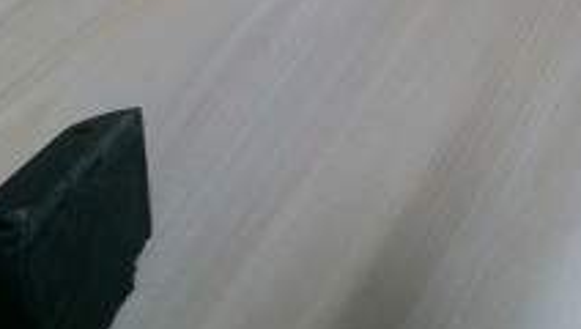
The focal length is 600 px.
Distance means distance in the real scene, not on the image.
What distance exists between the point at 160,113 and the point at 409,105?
0.069 metres

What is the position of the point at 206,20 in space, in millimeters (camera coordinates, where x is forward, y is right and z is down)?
(175, -25, -43)

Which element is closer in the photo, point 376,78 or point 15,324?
point 15,324

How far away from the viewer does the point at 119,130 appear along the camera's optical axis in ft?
0.285

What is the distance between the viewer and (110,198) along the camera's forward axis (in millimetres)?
84

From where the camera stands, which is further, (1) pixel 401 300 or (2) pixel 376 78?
(2) pixel 376 78

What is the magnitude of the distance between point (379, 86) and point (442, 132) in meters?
0.022

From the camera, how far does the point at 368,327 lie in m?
0.142

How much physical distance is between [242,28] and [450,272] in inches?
3.53

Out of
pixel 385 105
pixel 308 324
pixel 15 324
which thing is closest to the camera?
pixel 15 324

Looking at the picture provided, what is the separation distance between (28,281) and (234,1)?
12.7 cm

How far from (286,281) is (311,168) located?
0.029 m

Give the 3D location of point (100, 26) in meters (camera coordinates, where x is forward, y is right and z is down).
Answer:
(0.175, -0.056, -0.041)

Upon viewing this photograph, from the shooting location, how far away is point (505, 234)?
0.489 feet

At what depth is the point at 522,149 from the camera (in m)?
0.157

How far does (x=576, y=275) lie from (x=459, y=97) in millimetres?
55

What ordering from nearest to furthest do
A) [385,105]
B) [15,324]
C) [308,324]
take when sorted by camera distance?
[15,324] → [308,324] → [385,105]

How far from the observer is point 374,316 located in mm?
142

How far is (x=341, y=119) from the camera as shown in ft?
0.532

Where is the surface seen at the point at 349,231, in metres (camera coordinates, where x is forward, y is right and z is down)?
(0.150, 0.015, 0.016)

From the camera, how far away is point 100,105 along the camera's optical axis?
16.5 cm

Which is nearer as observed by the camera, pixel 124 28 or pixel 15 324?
pixel 15 324

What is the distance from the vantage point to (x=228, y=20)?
6.89 inches
